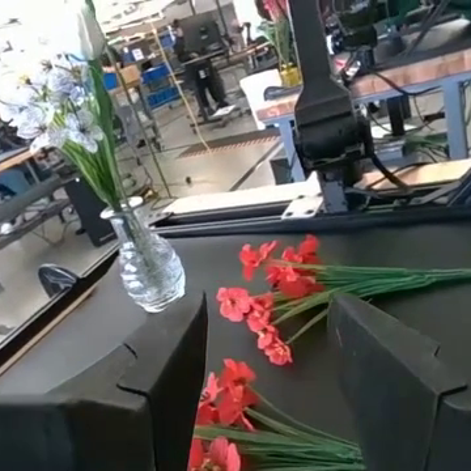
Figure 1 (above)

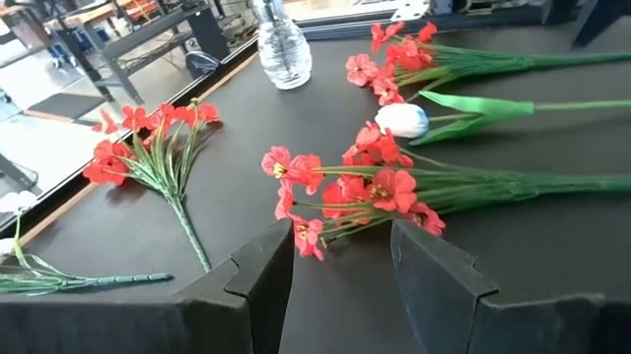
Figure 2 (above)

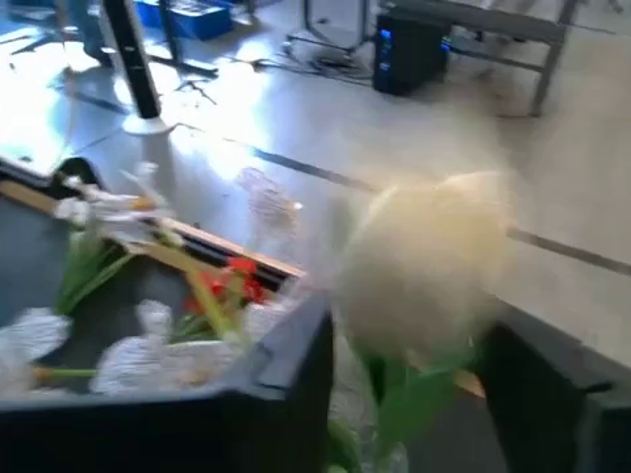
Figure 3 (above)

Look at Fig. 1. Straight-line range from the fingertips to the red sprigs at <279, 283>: 312 mm.
